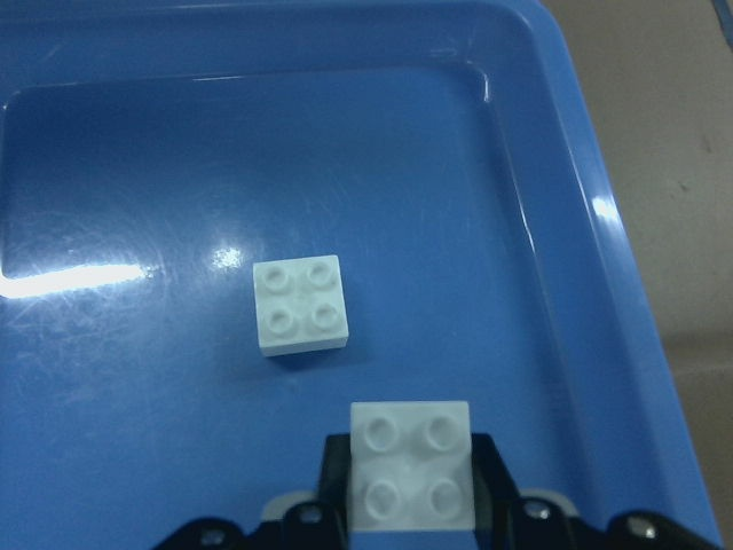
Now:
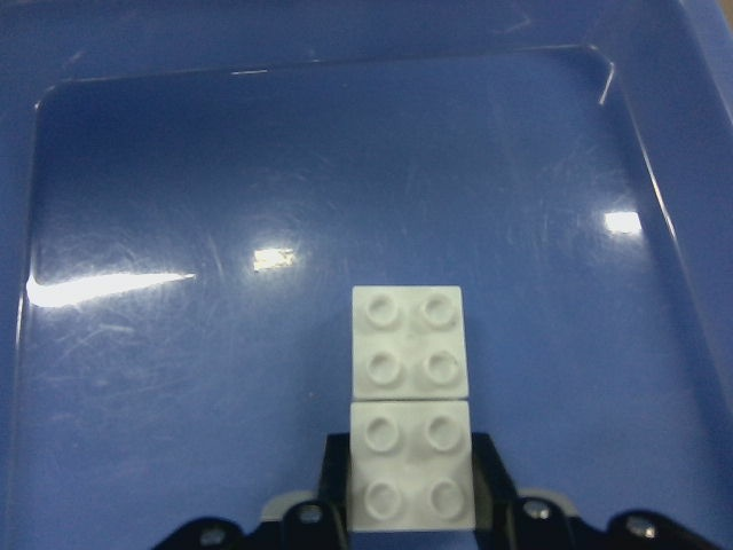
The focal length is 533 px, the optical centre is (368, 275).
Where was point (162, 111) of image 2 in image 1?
[110, 112]
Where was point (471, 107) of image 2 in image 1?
[369, 111]
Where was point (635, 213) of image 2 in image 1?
[496, 199]
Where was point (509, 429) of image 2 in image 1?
[384, 366]
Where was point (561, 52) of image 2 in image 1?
[446, 66]
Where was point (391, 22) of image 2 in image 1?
[301, 40]
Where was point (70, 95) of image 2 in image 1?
[33, 98]
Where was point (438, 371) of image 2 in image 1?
[323, 320]
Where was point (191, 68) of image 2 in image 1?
[136, 76]
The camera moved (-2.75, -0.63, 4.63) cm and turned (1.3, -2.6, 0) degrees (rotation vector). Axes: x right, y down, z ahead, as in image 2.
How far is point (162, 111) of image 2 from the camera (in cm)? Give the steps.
Match in image 1: (110, 112)
Lens distortion: small
Without the rotation = (110, 112) rotated by (-1.3, 2.6, 0) degrees = (141, 128)
Parallax in x = 141 - 162 = -21 px
Pixels from centre = 141 - 368 = -227 px
Depth = (focal length · move right - pixels from centre · move ahead) / parallax = (533 · (-2.75) - (-227) · 4.63) / (-21) = (-1465.75 - (-1051.01)) / (-21) = -414.74 / (-21) = 19.7 cm
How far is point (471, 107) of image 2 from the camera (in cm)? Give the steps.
Match in image 1: (369, 111)
Lens distortion: small
Without the rotation = (369, 111) rotated by (-1.3, 2.6, 0) degrees = (393, 124)
Parallax in x = 393 - 471 = -78 px
Pixels from centre = 393 - 368 = 25 px
Depth = (focal length · move right - pixels from centre · move ahead) / parallax = (533 · (-2.75) - 25 · 4.63) / (-78) = (-1465.75 - 115.75) / (-78) = -1581.5 / (-78) = 20.3 cm
